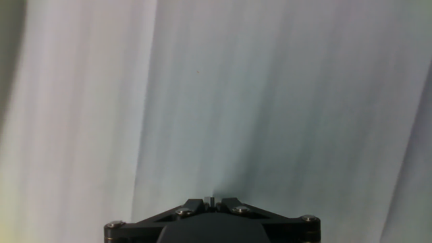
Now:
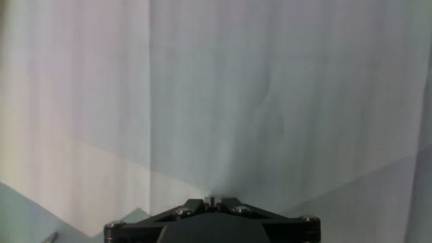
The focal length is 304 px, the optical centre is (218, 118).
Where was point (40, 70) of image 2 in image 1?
[30, 187]
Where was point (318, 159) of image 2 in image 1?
out of view
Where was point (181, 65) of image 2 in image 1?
[162, 201]
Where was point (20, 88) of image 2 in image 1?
[9, 199]
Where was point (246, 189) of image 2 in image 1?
out of view
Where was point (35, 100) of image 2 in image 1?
[22, 212]
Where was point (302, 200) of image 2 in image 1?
out of view
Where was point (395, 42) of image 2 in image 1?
[355, 210]
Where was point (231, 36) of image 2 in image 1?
[210, 183]
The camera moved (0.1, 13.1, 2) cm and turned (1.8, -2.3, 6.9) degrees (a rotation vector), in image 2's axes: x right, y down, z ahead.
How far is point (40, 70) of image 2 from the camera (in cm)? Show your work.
Same point in image 1: (30, 187)
Lens distortion: small
Corrected for the turn = (30, 187) rotated by (-1.8, 2.3, -6.9) degrees = (55, 217)
Disparity in y = 217 - 70 = 147 px
Pixels from centre = 217 - 118 = 99 px
Depth = (focal length * move down - pixels from centre * move ahead) / disparity = (304 * 13.1 - 99 * 2) / 147 = (3982.4 - 198) / 147 = 3784.4 / 147 = 25.7 cm
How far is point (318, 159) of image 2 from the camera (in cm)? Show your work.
Same point in image 1: out of view, so can't triangulate
Depth by eye ~ 25.2 cm
